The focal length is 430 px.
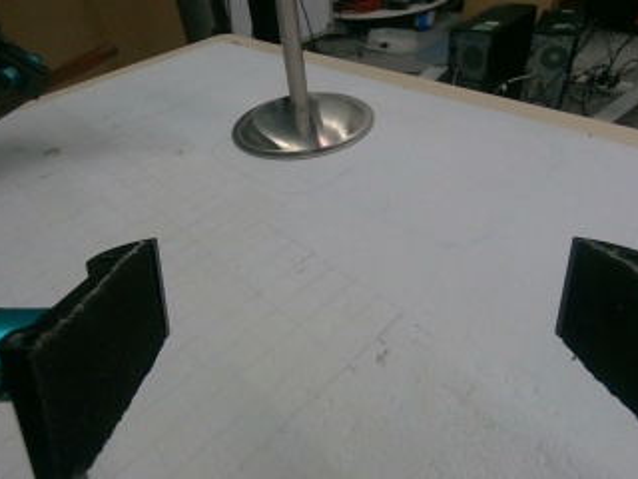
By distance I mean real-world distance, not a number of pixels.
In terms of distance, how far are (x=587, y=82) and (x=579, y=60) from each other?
11.35 inches

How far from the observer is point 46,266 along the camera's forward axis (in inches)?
12.47

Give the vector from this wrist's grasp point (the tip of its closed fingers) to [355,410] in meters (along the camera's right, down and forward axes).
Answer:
(0.010, 0.075, 0.095)

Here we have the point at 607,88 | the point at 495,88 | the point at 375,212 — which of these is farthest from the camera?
the point at 607,88

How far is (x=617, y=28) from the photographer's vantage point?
2265mm

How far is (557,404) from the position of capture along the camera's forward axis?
0.655 ft

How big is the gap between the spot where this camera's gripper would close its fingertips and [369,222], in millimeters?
206

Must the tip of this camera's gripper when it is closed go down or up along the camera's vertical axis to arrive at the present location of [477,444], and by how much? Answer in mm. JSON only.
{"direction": "down", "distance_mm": 83}

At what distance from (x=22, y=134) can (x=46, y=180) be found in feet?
0.494

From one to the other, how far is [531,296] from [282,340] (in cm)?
14.4

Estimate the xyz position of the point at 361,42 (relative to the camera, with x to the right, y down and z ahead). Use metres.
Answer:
(0.274, -1.257, 2.766)

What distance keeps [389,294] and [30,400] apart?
22.1 cm

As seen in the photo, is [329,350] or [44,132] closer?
[329,350]

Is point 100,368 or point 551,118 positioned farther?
point 551,118

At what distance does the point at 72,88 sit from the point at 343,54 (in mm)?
2247

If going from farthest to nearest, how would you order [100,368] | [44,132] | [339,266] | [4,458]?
1. [44,132]
2. [339,266]
3. [4,458]
4. [100,368]

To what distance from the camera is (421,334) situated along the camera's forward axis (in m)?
0.237

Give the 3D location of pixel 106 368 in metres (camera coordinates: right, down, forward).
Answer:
(-0.034, 0.021, 0.070)

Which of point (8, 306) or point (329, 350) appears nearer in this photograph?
point (329, 350)

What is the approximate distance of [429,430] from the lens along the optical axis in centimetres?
19.7

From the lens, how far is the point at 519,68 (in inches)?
67.41

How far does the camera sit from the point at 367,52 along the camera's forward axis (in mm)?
2601

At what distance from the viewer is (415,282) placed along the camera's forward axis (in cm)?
26.7

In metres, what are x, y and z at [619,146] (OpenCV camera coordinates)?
(0.247, -0.077, 0.357)

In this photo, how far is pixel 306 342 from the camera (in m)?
0.241

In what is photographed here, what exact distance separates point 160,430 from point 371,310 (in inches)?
5.01

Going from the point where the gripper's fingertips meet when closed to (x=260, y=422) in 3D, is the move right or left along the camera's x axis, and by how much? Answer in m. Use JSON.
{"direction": "left", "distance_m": 0.036}
